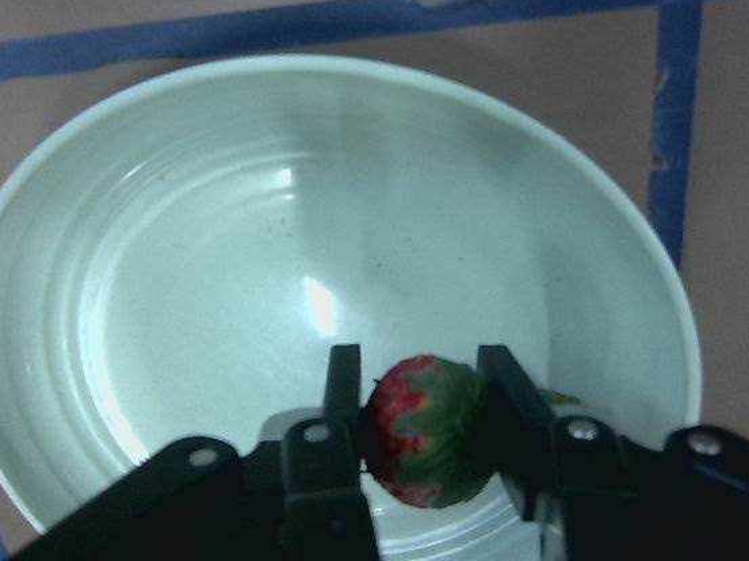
[INFO] vertical aim offset for the plate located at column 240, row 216, gripper frame: 4.0 centimetres up.
[INFO] forward gap from the fingertips along the gripper's pointing direction to the plate: 1.8 centimetres.
[INFO] the plate left/right of gripper: Left.
